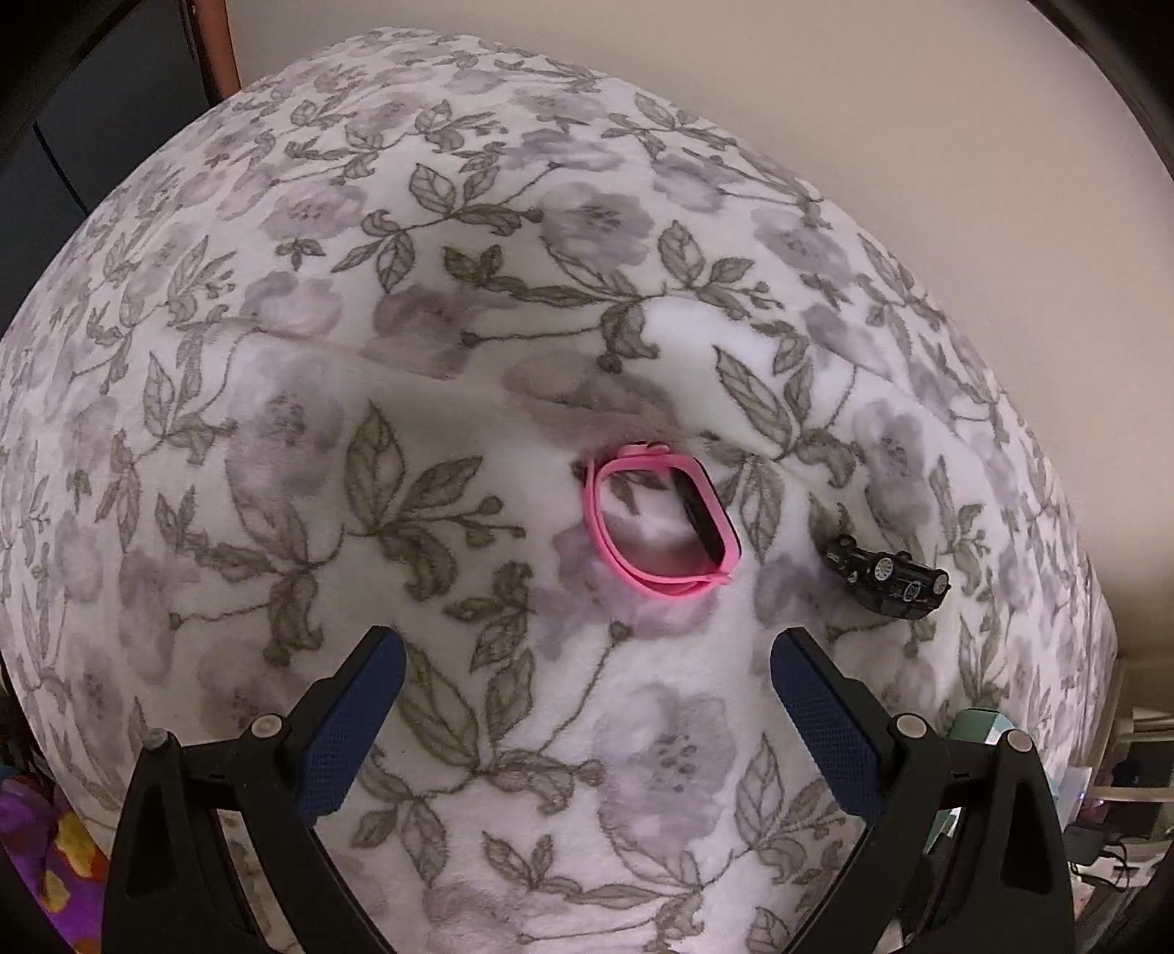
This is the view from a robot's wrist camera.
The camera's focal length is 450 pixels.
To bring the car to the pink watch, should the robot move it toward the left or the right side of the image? Left
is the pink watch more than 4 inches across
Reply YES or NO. NO
